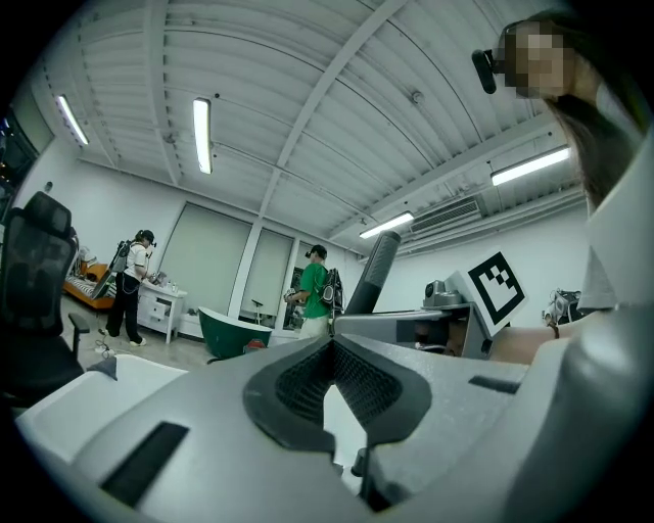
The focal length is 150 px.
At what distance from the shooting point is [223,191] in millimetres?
2671

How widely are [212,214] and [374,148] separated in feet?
10.775

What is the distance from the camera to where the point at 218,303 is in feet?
8.443

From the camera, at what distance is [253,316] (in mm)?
2907

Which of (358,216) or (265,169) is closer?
(265,169)

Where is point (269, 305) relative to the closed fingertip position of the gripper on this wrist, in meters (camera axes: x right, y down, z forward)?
(-1.281, 0.923, 3.001)

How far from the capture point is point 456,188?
1.825 m

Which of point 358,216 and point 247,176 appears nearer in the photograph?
point 247,176

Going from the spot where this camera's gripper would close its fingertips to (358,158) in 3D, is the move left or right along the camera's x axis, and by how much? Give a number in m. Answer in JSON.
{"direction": "right", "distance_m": 0.385}

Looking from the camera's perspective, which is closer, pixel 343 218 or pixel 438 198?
pixel 438 198

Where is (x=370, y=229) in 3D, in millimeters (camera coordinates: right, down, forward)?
(807, -605, 2894)

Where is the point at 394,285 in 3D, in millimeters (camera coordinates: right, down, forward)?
(1668, 632, 3682)

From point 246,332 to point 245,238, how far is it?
1.958m

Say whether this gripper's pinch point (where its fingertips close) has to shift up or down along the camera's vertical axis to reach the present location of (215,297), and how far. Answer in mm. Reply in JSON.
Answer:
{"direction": "down", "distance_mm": 674}

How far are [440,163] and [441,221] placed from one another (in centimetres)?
110.8

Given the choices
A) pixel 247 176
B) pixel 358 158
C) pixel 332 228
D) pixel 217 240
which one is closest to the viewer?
pixel 358 158

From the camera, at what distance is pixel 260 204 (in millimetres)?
3053

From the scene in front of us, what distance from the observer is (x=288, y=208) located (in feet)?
10.228

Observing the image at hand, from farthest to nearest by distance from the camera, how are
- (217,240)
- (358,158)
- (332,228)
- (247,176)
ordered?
(332,228) > (217,240) > (247,176) > (358,158)

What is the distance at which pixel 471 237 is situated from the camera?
2.277 metres

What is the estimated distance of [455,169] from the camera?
4.570ft

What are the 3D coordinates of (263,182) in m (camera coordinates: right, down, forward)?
(-1.153, -1.379, 2.424)

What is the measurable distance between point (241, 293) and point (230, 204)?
194.1 cm

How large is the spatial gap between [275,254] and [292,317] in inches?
56.88

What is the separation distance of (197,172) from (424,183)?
3829mm

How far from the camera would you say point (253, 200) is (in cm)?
296.1

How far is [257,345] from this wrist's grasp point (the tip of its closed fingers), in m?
2.152
